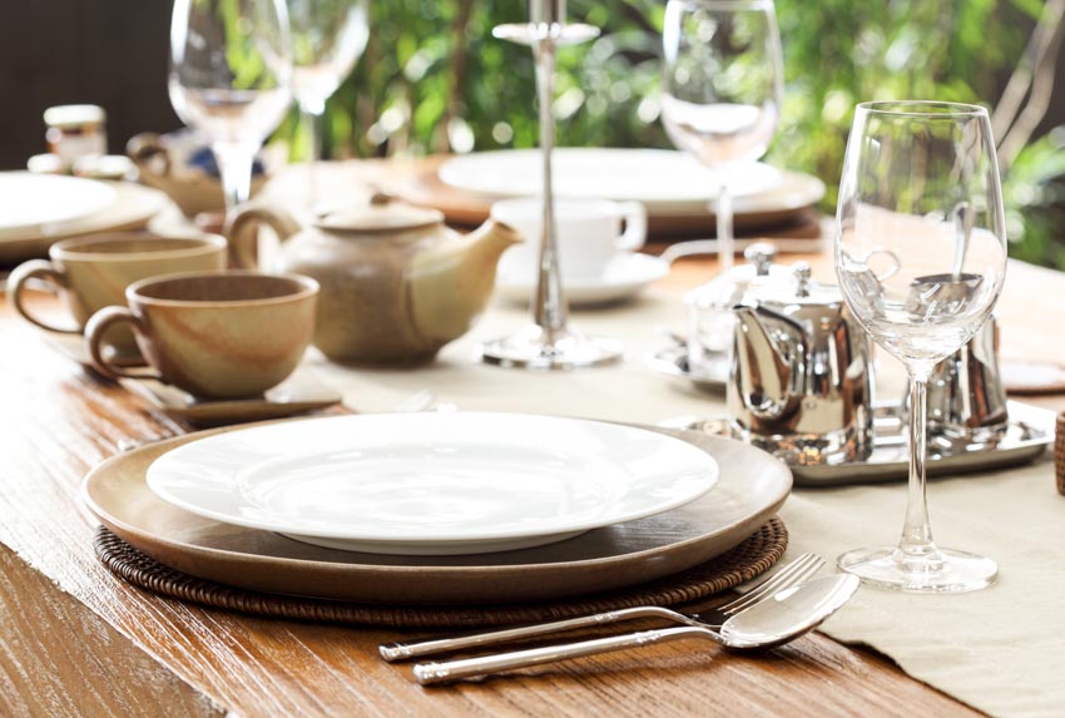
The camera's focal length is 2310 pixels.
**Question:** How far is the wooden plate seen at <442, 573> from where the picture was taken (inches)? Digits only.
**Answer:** 37.7

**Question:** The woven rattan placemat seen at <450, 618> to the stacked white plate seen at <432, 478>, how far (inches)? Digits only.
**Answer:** 6.2

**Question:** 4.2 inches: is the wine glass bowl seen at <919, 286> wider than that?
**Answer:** Nope.

